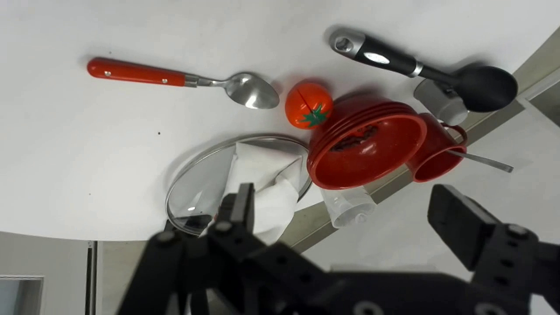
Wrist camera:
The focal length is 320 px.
Is the tomato nearer to the camera than the grey shaker, or the other way round? -> The tomato
is the stacked red bowls thinner than 6 centimetres across
True or false? -> False
What gripper opening do I need for the tomato? Roughly is fine. Say it as you would aloud. -> Six centimetres
What's the distance from my viewpoint to the stacked red bowls? Roughly is fine. Say it as you would aloud. -> Forty-eight centimetres
